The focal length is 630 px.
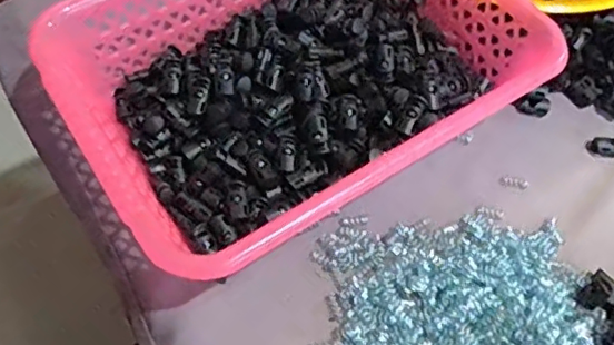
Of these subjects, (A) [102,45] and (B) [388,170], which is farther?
(A) [102,45]

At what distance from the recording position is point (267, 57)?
0.43 metres

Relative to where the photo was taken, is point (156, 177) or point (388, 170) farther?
point (156, 177)

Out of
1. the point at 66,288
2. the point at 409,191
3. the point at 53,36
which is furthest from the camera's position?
the point at 66,288

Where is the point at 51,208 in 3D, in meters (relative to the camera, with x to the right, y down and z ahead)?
(-0.610, 0.085, 1.499)

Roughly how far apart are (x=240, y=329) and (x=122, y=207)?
0.11 metres

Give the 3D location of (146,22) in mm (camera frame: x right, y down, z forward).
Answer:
(-115, -107, 442)

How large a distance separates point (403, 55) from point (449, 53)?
0.04 metres

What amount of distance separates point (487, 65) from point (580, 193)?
0.373 feet

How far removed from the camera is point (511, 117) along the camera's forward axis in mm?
481

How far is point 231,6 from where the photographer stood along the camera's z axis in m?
0.48

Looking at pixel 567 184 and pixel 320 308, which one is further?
pixel 567 184

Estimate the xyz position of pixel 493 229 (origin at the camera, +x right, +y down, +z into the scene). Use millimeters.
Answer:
(123, 38, 422)

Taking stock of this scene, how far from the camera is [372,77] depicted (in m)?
0.43

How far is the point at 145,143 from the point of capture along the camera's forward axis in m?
0.43

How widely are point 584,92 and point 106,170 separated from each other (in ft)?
1.18

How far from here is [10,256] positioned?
4.894 ft

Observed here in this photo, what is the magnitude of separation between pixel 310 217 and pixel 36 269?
137.4 cm

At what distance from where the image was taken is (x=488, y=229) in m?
0.42

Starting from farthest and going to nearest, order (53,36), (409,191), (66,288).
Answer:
(66,288)
(409,191)
(53,36)

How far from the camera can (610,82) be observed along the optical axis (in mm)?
481

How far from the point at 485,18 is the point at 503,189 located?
127 millimetres

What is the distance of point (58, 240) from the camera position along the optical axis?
1.54m
